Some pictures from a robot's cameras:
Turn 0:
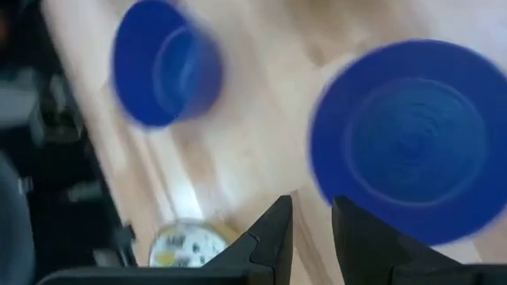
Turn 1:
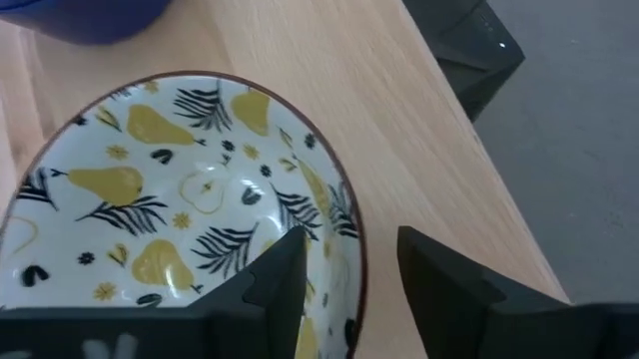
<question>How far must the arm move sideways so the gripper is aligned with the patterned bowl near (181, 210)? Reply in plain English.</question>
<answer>It comes to 69 millimeters left.</answer>
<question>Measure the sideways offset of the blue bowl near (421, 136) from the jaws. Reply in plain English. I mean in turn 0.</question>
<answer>I'd say 85 millimeters right.</answer>
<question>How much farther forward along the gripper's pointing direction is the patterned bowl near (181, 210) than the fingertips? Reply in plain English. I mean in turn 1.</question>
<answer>28 millimeters along the approach axis.</answer>
